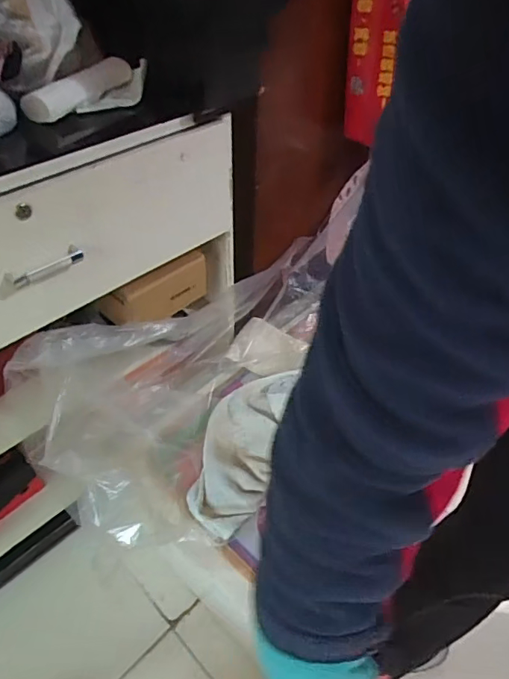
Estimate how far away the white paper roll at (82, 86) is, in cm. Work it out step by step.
Edge pixels: (20, 103), (144, 77)
Physical size ≈ 17.8 cm
Apparent size = √((144 − 20)² + (103 − 77)²) = 127 px
Focal length ≈ 490 px
Depth = focal length × physical size / apparent size = 490 × 17.8 / 127 = 68.7 cm
